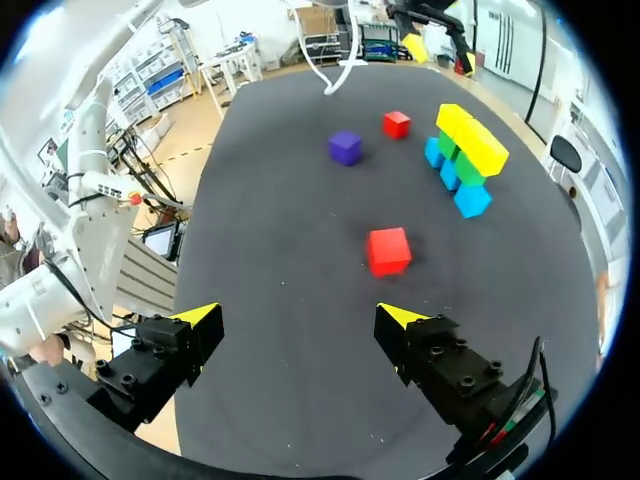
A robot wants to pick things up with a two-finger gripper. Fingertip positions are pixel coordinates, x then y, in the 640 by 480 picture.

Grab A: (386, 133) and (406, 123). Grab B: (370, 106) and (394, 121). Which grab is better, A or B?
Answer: A

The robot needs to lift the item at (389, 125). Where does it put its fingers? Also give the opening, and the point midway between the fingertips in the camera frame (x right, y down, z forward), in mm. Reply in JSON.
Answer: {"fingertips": [[376, 133], [414, 125]], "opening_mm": 75, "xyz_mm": [136, -158, 272]}

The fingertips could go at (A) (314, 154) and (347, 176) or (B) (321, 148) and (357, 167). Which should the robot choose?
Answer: B

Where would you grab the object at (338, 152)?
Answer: [[325, 165], [363, 141]]

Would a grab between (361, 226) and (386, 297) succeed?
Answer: Yes

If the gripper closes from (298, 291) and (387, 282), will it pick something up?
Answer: No

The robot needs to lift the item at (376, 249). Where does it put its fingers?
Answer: [[357, 260], [412, 254]]

